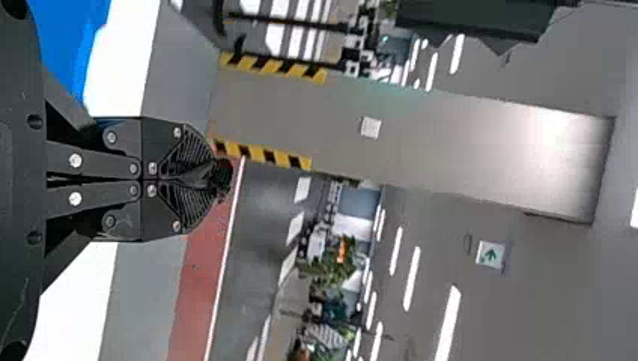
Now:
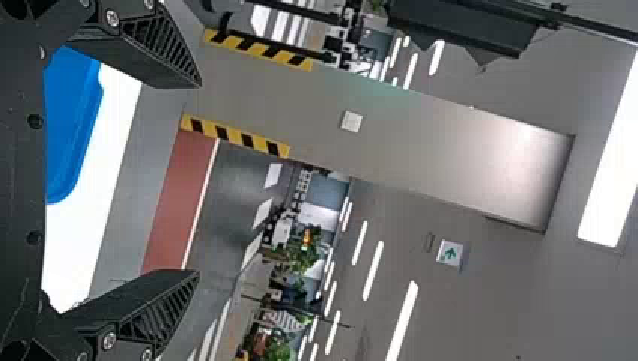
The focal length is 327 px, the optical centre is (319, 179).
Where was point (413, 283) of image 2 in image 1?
[454, 288]
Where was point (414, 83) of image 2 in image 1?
[436, 83]
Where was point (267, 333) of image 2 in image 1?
[310, 349]
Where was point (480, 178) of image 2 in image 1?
[512, 172]
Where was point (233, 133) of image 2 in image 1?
[256, 150]
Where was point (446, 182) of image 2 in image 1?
[475, 180]
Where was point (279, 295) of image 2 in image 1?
[319, 309]
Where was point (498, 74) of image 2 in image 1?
[521, 64]
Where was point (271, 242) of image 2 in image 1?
[306, 257]
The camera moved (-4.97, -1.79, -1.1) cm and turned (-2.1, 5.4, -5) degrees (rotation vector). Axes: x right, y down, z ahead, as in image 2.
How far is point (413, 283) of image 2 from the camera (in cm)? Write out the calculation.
Match in image 1: (454, 288)
Lens distortion: small
With the camera's turn undone = (454, 288) rotated by (2.1, -5.4, 5) degrees = (409, 281)
Parallax in x = 409 − 413 = -4 px, too small to triangulate
Depth ≈ 434.5 cm
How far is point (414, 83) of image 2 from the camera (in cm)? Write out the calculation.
Match in image 1: (436, 83)
Lens distortion: small
With the camera's turn undone = (436, 83) rotated by (2.1, -5.4, 5) degrees = (412, 82)
Parallax in x = 412 − 414 = -2 px, too small to triangulate
Depth ≈ 728.0 cm
